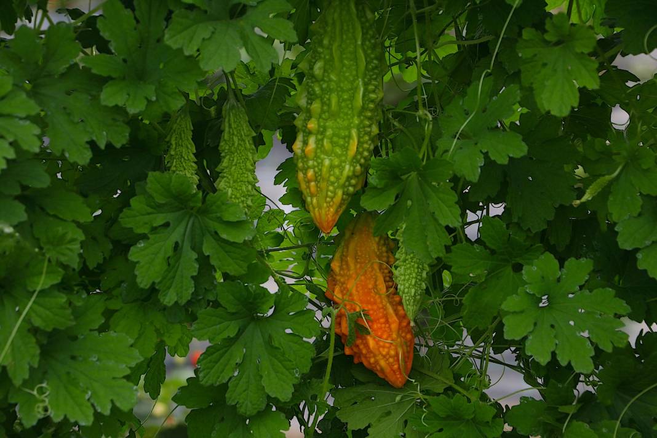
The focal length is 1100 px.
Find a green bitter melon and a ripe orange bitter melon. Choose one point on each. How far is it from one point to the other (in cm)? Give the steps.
Green bitter melon: at (238, 156), depth ≈ 99.2 cm
Ripe orange bitter melon: at (372, 299), depth ≈ 105.2 cm
Difference across the image ≈ 18.1 cm
Depth difference = 105.2 - 99.2 = 6.0 cm
Distance = √(difference across the image² + depth difference²) = √(18.1² + 6.0²) = 19.1 cm
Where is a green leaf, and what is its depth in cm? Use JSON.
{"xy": [184, 235], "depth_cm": 96.2}
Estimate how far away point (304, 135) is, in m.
1.006
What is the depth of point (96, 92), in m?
0.930
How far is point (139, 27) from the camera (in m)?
0.933
